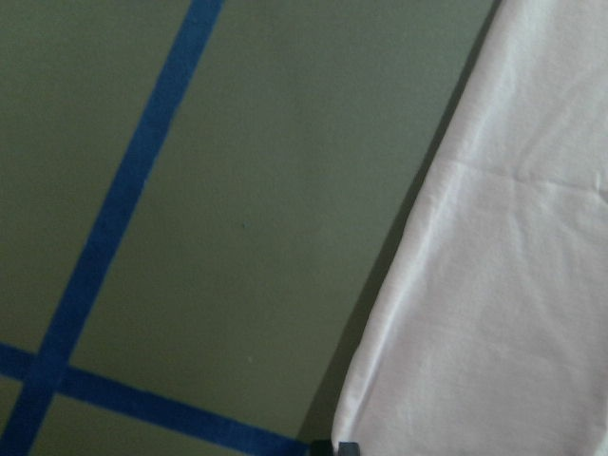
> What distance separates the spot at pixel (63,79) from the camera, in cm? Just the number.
14.7
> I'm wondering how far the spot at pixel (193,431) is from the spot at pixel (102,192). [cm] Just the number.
8.9
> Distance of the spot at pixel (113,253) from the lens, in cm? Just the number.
15.0
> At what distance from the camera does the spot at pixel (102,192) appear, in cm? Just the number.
14.9
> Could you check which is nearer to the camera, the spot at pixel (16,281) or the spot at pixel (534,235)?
spot at pixel (16,281)
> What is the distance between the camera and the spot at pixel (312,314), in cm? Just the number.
16.0
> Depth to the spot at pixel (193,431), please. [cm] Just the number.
15.5
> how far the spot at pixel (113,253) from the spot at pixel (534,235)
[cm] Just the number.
15.7
